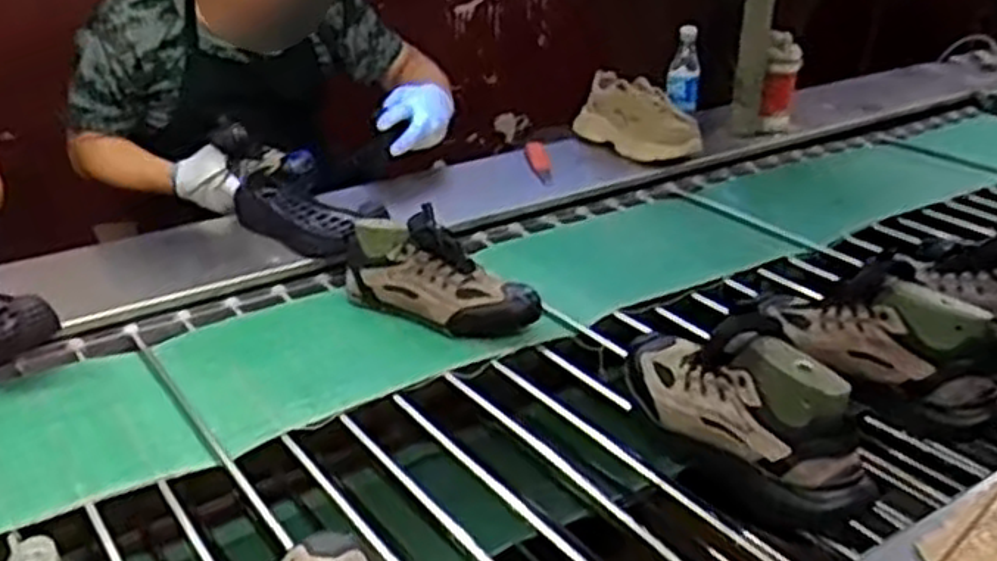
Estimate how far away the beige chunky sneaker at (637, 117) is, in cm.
182.2
